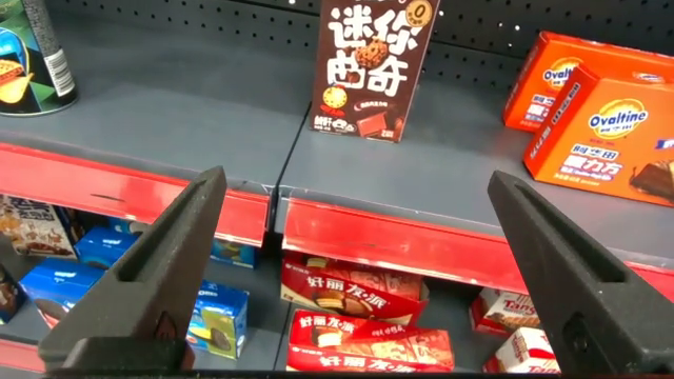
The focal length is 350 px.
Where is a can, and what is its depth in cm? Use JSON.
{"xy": [38, 91], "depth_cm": 26.7}
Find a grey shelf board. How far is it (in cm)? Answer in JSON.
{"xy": [417, 179], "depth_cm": 28.0}
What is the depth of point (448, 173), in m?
0.29
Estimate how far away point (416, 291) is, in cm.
54.5
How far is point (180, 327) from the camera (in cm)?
8.4
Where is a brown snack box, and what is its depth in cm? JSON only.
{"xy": [375, 32], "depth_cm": 26.1}
